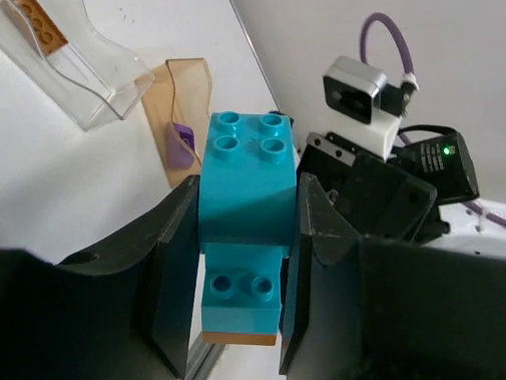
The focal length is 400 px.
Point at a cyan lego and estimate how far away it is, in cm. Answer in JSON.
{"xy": [246, 190], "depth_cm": 13.1}
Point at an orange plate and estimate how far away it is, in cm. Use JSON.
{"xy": [39, 19], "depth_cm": 40.7}
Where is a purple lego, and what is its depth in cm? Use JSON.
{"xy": [177, 145], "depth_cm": 51.0}
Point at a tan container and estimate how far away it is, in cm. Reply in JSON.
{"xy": [183, 113], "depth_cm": 57.3}
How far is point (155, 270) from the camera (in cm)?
7.4
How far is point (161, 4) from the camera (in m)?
0.596
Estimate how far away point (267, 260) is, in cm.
15.0
